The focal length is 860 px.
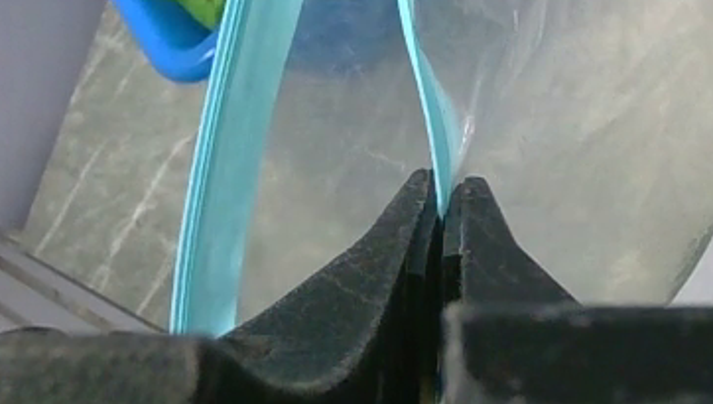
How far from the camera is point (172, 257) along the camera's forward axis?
2.012 ft

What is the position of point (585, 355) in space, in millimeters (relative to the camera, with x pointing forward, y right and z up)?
(33, 9, -6)

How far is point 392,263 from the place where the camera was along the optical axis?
0.10 metres

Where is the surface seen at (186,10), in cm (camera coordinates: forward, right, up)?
(47.2, -9.1, 10.4)

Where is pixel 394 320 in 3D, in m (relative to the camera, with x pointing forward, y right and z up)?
(0.086, 0.004, -0.011)

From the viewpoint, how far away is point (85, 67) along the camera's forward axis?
2.398 feet

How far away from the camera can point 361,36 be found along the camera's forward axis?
20.12 inches

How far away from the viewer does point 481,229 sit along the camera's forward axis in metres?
0.11

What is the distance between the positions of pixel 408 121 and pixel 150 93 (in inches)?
9.88

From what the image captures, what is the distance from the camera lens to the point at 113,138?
68.5 cm

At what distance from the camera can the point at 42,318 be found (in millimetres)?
693

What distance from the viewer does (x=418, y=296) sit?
3.63 inches

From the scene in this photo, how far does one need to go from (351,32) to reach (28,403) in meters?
0.49

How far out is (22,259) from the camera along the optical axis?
72.7 cm
